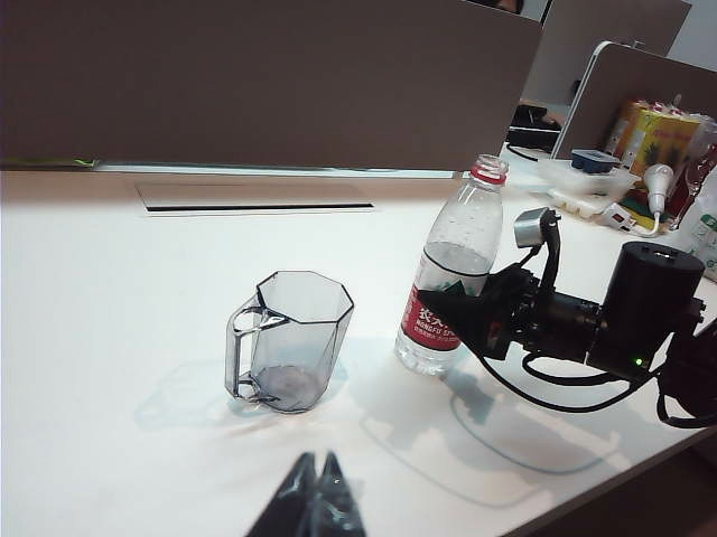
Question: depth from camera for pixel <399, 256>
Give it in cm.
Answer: That's 77.3 centimeters.

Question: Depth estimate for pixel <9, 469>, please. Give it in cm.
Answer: Around 35.1 centimeters.

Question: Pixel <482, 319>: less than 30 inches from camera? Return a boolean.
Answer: true

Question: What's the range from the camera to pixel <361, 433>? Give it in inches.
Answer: It's about 17.7 inches away.

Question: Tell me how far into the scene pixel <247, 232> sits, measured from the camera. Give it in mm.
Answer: Close to 731 millimeters.

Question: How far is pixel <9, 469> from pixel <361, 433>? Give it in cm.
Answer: Approximately 26.1 centimeters.

